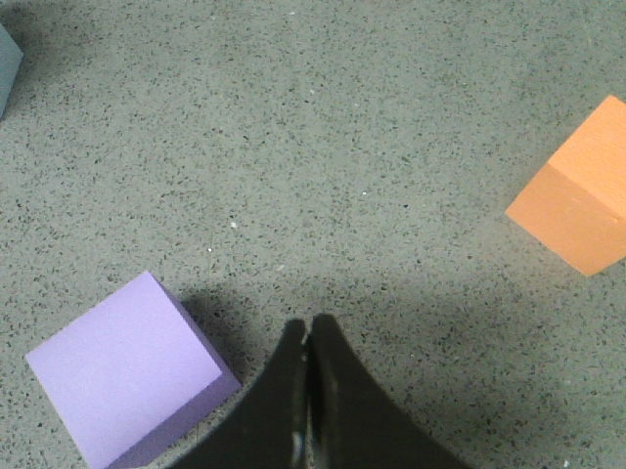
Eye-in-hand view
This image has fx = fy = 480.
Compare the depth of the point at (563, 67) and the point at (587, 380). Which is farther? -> The point at (563, 67) is farther.
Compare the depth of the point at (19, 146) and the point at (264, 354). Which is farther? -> The point at (19, 146) is farther.
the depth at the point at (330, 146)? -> The depth is 31.7 centimeters.
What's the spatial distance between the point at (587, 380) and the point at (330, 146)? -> Straight line: 20.0 centimeters.
